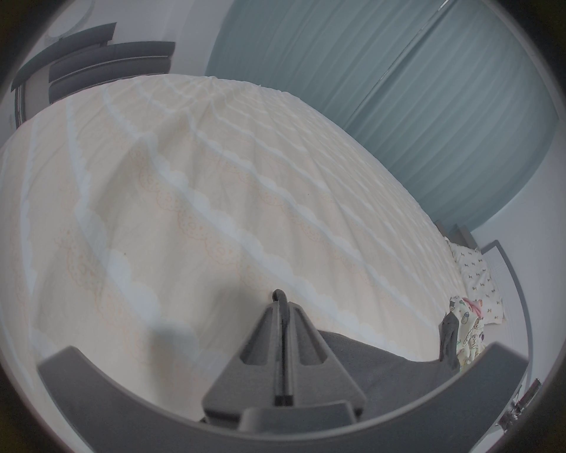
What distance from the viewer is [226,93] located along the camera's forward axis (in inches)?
11.65

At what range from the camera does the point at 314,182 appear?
0.221 meters

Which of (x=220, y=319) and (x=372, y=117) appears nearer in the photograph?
(x=220, y=319)

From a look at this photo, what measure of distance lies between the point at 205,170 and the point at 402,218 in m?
0.492

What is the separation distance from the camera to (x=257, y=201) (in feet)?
0.476

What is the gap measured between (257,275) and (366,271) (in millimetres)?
134

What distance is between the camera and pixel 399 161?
39.70 inches

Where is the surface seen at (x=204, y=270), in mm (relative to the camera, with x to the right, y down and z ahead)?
(-50, 28, 91)

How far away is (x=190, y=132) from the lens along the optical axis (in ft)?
0.513

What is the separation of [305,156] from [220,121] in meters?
0.155

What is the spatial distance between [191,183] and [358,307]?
7.68 inches

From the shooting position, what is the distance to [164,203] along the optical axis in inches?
3.88

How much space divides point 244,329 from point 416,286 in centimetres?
30.8

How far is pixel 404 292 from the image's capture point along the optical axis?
18.6 cm

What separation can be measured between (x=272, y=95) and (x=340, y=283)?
2.347ft

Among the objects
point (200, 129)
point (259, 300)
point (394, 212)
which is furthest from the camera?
point (394, 212)

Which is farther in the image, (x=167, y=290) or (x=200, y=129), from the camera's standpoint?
(x=200, y=129)

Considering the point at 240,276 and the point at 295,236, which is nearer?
the point at 240,276

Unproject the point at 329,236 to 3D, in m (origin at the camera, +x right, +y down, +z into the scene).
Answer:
(0.053, 0.011, 0.168)

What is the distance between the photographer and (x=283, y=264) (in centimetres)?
12.1

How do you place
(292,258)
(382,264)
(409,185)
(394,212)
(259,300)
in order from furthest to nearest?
(409,185), (394,212), (382,264), (292,258), (259,300)

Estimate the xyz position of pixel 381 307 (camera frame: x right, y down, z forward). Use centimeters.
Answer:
(11.4, 9.4, 14.6)

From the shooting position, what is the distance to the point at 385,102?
809 millimetres
